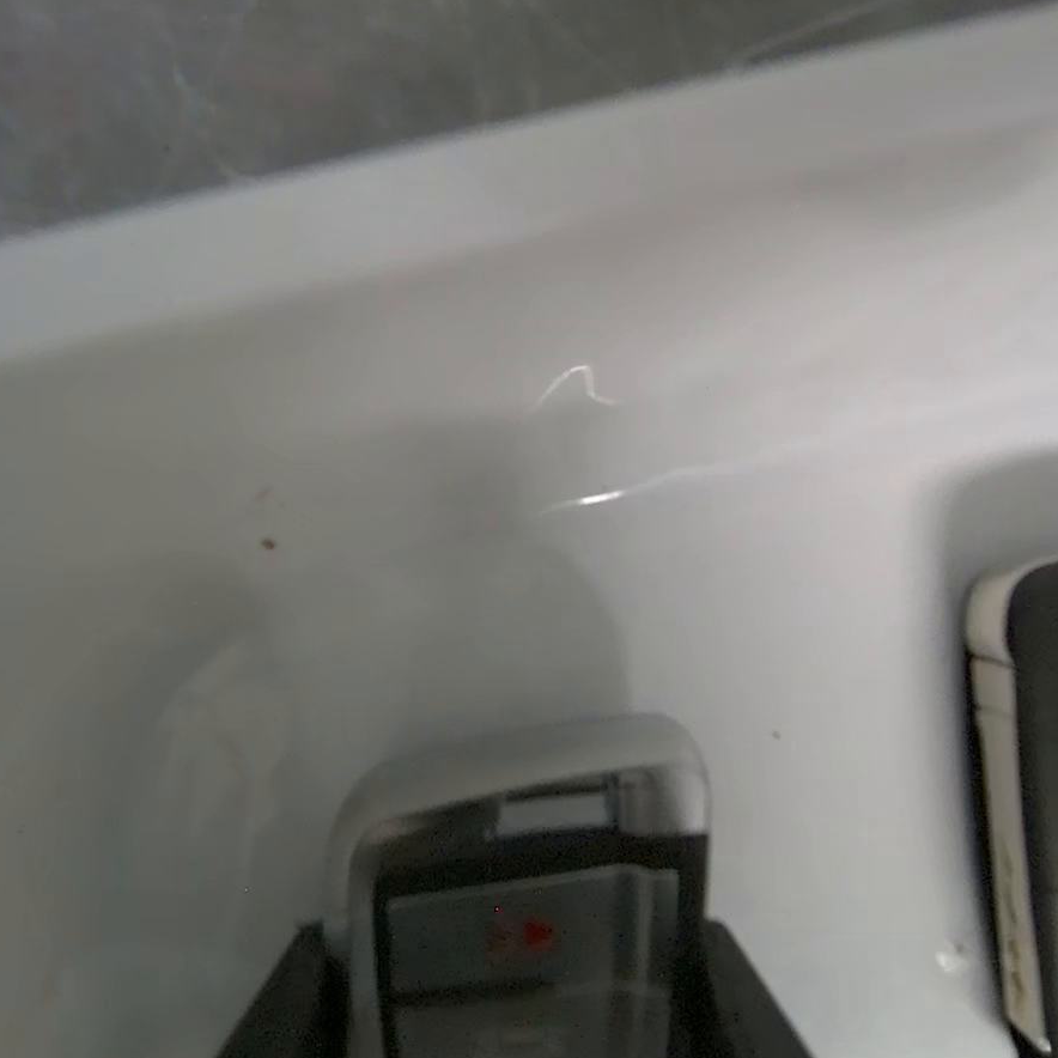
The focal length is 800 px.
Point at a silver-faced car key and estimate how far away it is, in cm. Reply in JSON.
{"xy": [517, 852], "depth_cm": 7.5}
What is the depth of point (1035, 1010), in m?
0.09
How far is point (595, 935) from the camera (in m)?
0.07
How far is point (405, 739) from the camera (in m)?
0.10
